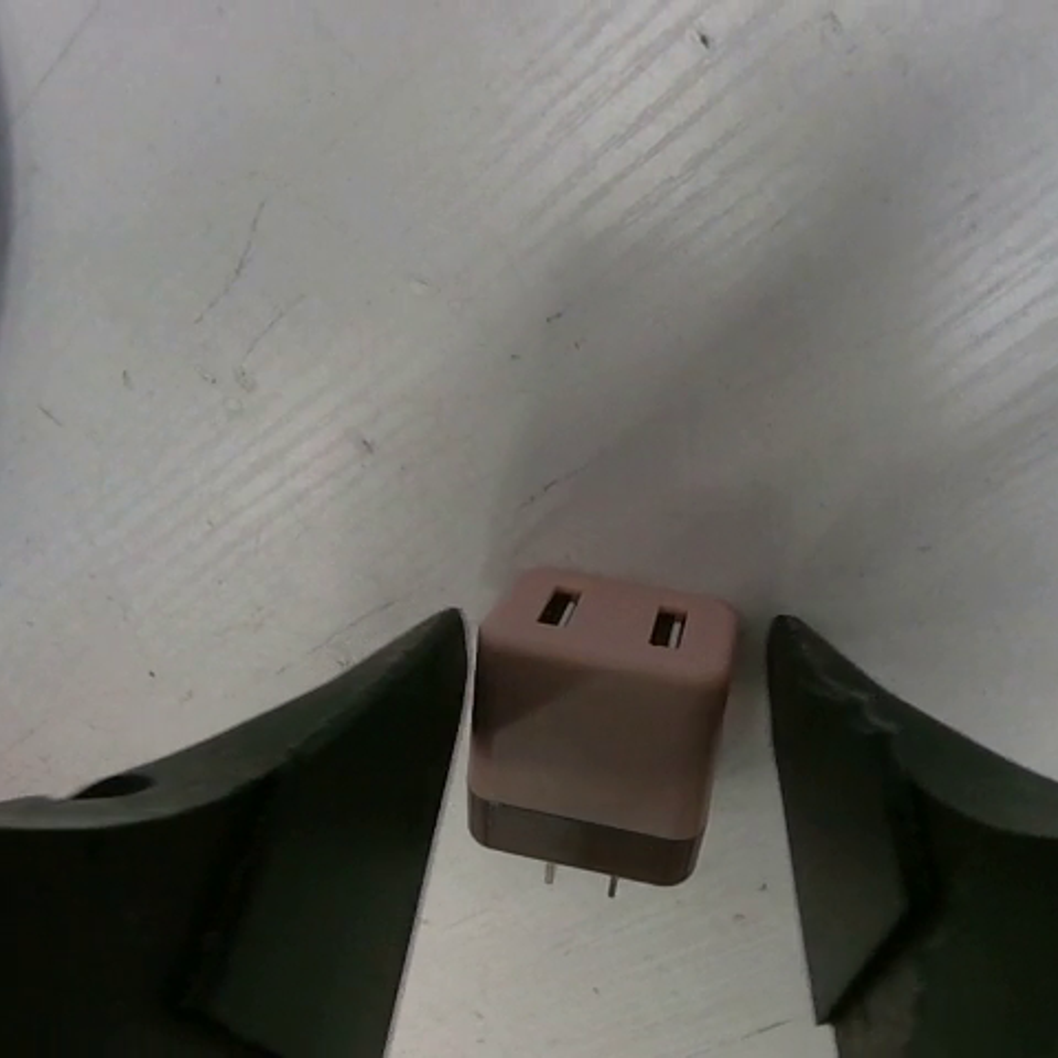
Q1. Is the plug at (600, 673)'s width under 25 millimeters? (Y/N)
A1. N

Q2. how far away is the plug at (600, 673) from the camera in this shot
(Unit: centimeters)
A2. The camera is 13.0 centimeters from the plug at (600, 673).

